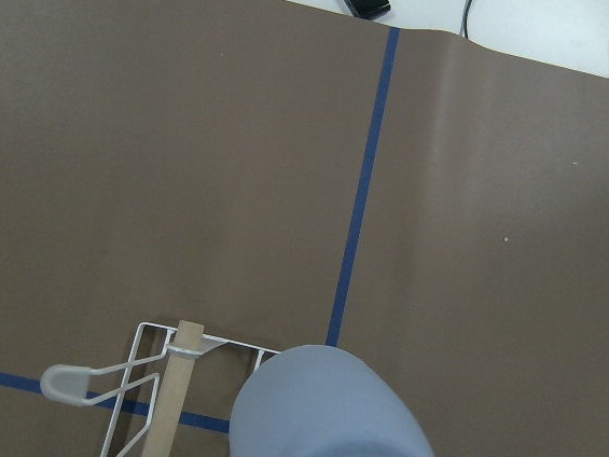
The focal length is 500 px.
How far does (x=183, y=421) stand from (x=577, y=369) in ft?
1.136

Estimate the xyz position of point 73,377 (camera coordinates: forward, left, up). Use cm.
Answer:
(27.1, 12.5, -8.1)

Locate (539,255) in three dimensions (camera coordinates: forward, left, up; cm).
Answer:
(45.5, -21.6, -2.5)

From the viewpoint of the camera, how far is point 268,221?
1.466ft

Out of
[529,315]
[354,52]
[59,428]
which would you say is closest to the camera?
[59,428]

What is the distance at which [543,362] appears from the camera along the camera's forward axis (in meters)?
0.438

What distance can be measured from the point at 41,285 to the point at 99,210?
79 mm

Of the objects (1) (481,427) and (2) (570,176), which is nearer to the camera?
(1) (481,427)

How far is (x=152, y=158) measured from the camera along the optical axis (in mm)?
452

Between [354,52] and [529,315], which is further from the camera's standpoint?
[354,52]

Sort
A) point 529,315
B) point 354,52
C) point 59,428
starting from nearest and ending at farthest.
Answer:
point 59,428 → point 529,315 → point 354,52

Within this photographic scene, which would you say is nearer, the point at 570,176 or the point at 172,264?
the point at 172,264

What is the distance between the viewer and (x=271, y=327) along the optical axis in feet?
1.409

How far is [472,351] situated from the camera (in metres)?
0.436

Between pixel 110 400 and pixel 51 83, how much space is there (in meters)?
0.286

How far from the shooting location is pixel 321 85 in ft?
1.552

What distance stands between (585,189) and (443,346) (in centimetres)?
20.5

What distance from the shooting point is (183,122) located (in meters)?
0.460

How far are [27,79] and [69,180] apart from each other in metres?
0.104

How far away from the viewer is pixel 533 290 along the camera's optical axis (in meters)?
0.449

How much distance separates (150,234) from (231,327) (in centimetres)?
10.8

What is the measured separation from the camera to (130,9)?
47.8 cm

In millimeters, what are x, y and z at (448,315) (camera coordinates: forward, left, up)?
(441, -128, -77)
